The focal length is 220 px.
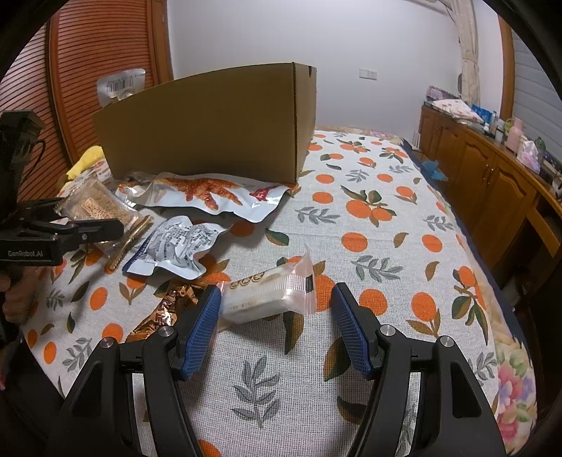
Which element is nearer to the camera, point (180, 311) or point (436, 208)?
point (180, 311)

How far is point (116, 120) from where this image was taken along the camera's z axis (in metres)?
0.201

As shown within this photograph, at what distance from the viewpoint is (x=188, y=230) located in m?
0.151

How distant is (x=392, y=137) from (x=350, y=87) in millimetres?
846

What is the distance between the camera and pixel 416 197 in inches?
7.75

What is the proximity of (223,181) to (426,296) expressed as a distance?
19.3 cm

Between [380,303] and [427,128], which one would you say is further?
[427,128]

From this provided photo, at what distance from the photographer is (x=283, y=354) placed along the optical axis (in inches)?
3.94

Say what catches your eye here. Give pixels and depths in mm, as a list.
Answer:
- white cake pack [267, 294]: 99 mm

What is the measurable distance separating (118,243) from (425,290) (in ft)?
0.830

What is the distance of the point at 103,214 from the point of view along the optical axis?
0.505 ft

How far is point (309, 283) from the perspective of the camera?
0.106 meters

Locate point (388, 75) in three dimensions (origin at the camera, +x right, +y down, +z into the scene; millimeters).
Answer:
(1050, -1459, 1407)

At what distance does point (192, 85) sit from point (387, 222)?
0.728ft

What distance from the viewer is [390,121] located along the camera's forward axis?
1.720 m

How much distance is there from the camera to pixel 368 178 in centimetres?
22.9

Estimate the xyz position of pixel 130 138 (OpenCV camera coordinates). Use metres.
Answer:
(-0.190, -0.124, 0.219)

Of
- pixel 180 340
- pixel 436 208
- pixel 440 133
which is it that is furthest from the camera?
pixel 440 133
